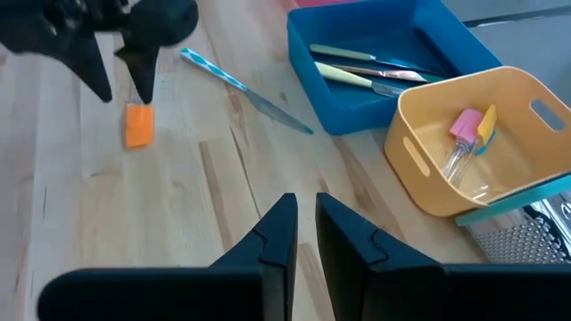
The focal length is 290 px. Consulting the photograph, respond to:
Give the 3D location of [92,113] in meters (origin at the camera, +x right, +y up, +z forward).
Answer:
(-0.242, 0.056, 0.363)

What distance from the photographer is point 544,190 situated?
0.753 ft

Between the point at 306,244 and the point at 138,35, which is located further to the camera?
the point at 306,244

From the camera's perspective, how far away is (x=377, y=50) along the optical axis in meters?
0.47

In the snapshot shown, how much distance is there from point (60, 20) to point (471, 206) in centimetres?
37.5

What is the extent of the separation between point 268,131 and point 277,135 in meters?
0.01

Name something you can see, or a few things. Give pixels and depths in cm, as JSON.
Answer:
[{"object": "blue-handled knife", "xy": [242, 89], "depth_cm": 40.3}, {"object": "orange tray", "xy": [482, 147], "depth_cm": 37.8}]

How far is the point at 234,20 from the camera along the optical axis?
19.02 inches

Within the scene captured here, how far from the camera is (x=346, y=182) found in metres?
0.35

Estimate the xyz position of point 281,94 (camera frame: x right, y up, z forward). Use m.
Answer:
(-0.004, 0.090, 0.409)

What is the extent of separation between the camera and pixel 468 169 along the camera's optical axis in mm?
366

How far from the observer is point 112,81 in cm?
39.2

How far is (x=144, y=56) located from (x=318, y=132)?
0.21 meters

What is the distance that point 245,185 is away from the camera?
1.092 ft

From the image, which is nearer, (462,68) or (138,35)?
(138,35)

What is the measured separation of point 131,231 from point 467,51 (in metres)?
0.50

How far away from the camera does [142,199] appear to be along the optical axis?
313 millimetres

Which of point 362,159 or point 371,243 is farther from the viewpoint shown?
point 362,159
